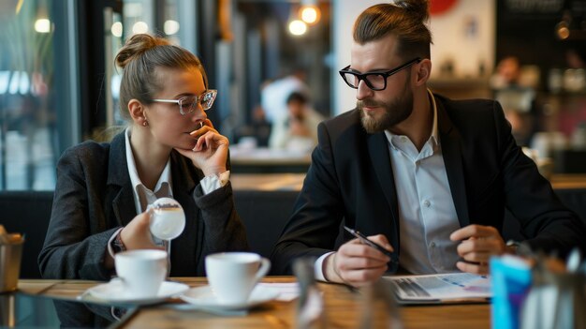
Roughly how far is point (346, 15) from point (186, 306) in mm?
6783

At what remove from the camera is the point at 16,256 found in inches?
58.3

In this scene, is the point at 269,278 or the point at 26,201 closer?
the point at 269,278

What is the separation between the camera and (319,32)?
11719mm

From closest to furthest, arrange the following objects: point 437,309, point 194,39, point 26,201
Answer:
point 437,309, point 26,201, point 194,39

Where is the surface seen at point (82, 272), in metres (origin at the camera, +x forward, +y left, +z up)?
(1.64, 0.52, -0.27)

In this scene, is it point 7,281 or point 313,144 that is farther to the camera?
point 313,144

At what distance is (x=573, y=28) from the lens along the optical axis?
7613mm

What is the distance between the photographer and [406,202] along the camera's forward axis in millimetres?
2043

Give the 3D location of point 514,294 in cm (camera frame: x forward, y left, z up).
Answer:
(106, -35, -21)

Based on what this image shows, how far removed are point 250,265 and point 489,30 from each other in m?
7.05

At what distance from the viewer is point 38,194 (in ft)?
8.04

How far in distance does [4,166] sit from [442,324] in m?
2.30

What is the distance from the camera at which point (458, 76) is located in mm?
7680

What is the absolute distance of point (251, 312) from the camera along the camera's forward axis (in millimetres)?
1330

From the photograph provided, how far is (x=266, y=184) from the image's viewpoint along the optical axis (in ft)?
12.8

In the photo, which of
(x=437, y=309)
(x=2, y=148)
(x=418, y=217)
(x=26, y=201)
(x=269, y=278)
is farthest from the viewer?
(x=2, y=148)

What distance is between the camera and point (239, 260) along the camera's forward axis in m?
1.36

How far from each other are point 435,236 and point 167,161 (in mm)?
851

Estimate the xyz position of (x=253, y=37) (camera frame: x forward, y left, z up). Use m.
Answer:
(12.09, 0.72, 2.32)

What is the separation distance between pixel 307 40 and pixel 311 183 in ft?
32.5

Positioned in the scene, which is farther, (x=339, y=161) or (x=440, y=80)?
(x=440, y=80)

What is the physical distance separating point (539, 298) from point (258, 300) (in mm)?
578
